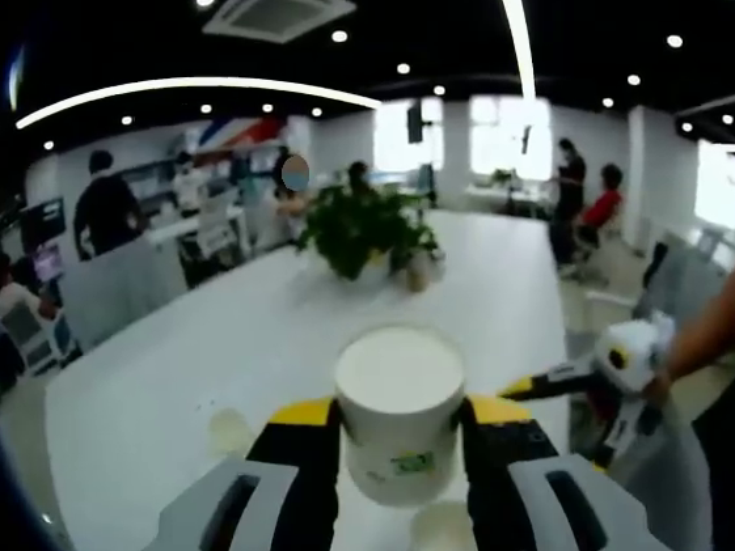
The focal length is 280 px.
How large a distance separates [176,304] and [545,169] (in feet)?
17.774

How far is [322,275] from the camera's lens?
0.964m

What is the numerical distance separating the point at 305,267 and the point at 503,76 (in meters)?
4.521

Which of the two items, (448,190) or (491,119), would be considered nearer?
(491,119)

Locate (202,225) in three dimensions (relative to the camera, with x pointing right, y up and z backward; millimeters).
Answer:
(-1612, 482, -2344)

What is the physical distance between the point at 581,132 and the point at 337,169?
5263mm

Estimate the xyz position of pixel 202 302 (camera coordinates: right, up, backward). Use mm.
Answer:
(-566, -90, -832)

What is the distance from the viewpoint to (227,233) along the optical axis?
262.8cm

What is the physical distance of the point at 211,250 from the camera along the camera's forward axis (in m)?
2.435

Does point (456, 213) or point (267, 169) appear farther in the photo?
point (267, 169)

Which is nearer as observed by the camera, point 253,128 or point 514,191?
point 514,191

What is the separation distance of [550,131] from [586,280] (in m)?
3.050

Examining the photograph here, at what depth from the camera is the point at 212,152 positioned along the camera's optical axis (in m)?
4.277

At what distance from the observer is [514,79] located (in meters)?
3.199

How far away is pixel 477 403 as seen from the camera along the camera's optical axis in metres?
0.089

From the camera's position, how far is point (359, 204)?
75.4 centimetres

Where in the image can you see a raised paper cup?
(401, 410)

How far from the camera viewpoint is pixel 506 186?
346.1 cm
